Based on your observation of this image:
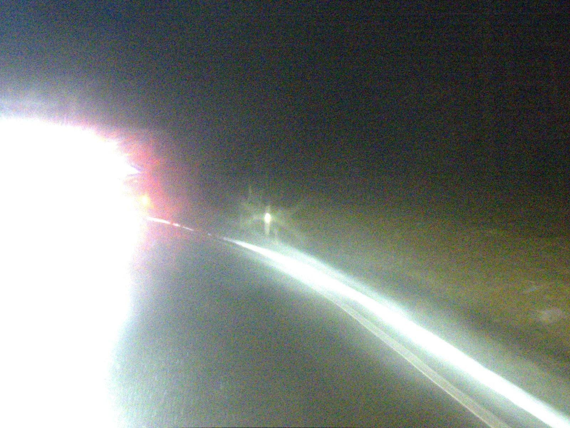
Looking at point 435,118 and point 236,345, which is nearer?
point 236,345

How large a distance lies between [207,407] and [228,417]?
26cm

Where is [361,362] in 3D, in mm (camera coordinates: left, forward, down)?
(-726, 11563, 1390)

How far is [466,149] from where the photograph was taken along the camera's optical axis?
91.2 feet

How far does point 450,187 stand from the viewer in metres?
29.0

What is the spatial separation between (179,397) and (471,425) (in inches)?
89.8

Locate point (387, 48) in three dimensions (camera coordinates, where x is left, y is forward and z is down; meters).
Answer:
(-2.74, 32.69, -4.40)

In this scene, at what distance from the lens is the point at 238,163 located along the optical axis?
201ft

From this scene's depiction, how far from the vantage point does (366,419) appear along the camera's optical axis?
858 cm

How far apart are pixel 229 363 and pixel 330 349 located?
5.15 feet

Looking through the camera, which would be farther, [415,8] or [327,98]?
[327,98]

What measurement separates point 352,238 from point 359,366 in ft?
57.4

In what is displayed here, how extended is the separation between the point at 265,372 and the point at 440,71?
2178 centimetres

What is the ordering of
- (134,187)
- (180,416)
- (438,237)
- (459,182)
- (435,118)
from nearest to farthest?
1. (180,416)
2. (438,237)
3. (459,182)
4. (435,118)
5. (134,187)

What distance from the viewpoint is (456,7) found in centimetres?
3159

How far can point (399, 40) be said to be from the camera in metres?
32.0

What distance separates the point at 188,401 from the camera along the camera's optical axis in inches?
361

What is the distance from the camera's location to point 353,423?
8413mm

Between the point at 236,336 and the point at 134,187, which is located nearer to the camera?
the point at 236,336

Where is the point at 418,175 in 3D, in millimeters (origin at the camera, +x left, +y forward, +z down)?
(-3642, 33272, -1045)

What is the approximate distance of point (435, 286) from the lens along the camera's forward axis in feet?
63.1

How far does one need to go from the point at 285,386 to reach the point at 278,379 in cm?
46

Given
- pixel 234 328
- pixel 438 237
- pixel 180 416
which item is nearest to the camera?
pixel 180 416
